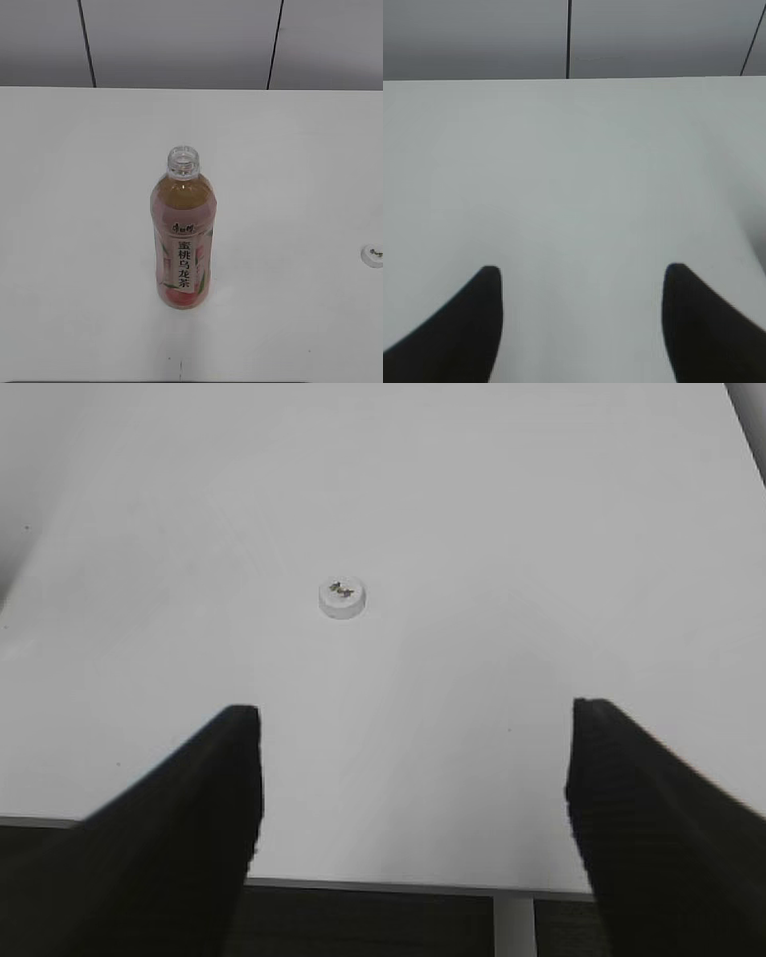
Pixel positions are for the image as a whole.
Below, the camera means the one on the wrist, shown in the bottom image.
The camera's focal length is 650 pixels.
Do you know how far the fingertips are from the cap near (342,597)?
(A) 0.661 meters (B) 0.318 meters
B
